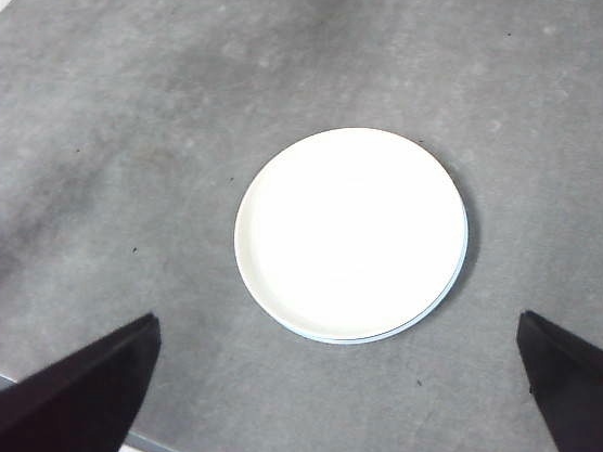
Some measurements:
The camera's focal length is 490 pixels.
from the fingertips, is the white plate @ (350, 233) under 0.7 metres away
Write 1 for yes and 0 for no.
1

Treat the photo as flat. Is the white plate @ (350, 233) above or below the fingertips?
above

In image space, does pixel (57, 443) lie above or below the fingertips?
below

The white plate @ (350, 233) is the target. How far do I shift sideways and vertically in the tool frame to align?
0.011 metres to the right, 0.112 metres down

